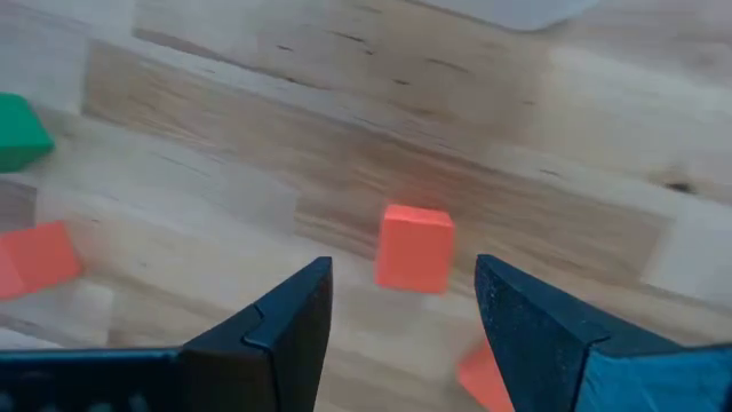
[request] Could you estimate how far the red cube at [414, 247] is from the fingertips of the gripper (inches)?
[reply] ~1.7 in
